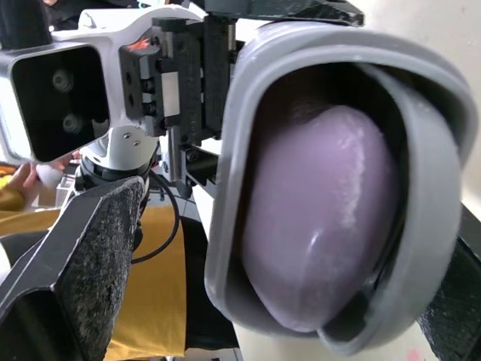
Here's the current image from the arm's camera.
Input: To grasp the lilac soap bar, what opening width is needed? No need to be exact.
Output: around 1 in
Input: Guess how far the lilac soap bar is from the lens. No need to be exact.
Output: around 2 in
